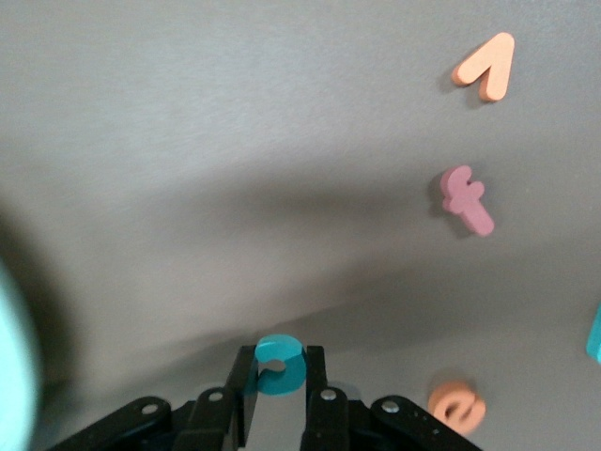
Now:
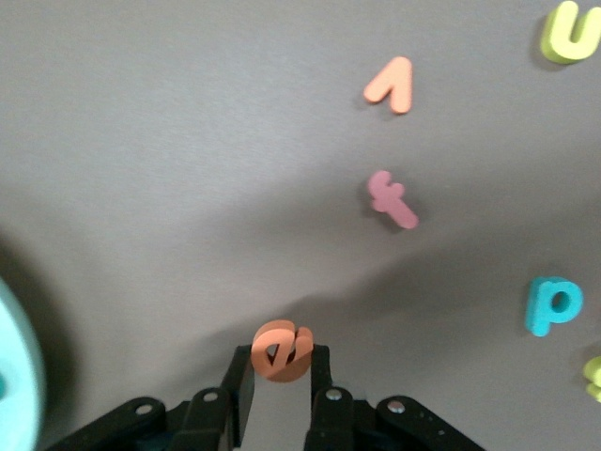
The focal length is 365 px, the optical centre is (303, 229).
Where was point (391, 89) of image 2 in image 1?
[487, 70]
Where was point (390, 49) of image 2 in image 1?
[491, 22]
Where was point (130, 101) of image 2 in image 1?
[172, 49]
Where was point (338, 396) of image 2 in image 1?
on the gripper
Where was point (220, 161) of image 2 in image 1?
[274, 134]
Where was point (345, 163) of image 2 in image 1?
[419, 153]
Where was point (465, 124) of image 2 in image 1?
[559, 121]
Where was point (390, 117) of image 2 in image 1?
[478, 105]
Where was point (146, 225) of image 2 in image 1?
[176, 202]
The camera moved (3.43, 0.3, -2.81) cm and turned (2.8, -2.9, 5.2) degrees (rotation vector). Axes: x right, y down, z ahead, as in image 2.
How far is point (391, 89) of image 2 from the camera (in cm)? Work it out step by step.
Match in image 1: (487, 70)
Lens distortion: small
Without the rotation = (487, 70) rotated by (-2.8, 2.9, -5.2) degrees = (492, 70)
Parallax in x = 492 - 391 = 101 px
Pixels from centre = 492 - 303 = 189 px
Depth = (focal length * move right - pixels from centre * move ahead) / parallax = (365 * 3.43 - 189 * (-2.81)) / 101 = (1251.95 - (-531.09)) / 101 = 1783.04 / 101 = 17.7 cm
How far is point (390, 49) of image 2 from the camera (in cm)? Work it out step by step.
Match in image 1: (491, 22)
Lens distortion: small
Without the rotation = (491, 22) rotated by (-2.8, 2.9, -5.2) degrees = (490, 23)
Parallax in x = 490 - 390 = 100 px
Pixels from centre = 490 - 303 = 187 px
Depth = (focal length * move right - pixels from centre * move ahead) / parallax = (365 * 3.43 - 187 * (-2.81)) / 100 = (1251.95 - (-525.47)) / 100 = 1777.42 / 100 = 17.8 cm
